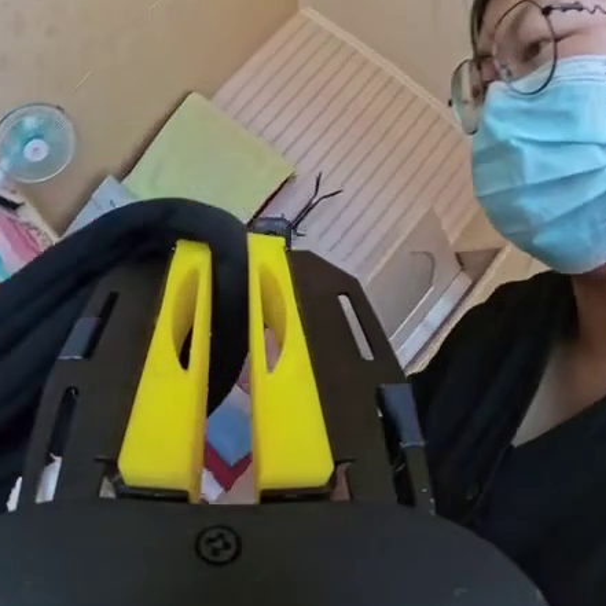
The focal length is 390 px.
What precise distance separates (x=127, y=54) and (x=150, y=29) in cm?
21.7

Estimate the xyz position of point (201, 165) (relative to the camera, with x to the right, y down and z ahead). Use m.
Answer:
(-0.786, -1.073, 2.841)

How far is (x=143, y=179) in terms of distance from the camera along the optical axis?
9.251 feet

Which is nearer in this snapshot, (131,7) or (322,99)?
(131,7)

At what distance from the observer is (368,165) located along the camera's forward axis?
3167 millimetres

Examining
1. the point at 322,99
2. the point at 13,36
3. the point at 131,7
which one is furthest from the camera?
the point at 322,99

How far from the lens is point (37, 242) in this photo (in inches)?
57.47

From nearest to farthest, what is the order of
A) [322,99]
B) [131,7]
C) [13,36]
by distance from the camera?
[13,36] < [131,7] < [322,99]

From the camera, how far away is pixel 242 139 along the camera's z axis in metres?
2.85

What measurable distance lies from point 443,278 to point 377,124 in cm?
143.1

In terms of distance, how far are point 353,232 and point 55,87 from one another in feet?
7.98

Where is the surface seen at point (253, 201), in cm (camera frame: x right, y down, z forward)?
(-37.2, -77.8, 290.1)

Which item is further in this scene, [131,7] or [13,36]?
[131,7]

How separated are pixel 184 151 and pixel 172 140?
0.475 ft

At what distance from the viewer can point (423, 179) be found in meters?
3.21

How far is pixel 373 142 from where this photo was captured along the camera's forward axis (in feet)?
10.38

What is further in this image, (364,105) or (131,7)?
(364,105)

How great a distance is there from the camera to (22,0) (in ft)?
3.31

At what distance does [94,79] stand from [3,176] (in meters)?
0.81

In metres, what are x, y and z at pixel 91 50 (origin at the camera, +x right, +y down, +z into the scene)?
(-1.112, -1.348, 1.580)

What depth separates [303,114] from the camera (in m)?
3.13

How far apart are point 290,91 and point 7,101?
241.4 centimetres

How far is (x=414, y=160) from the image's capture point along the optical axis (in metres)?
3.19
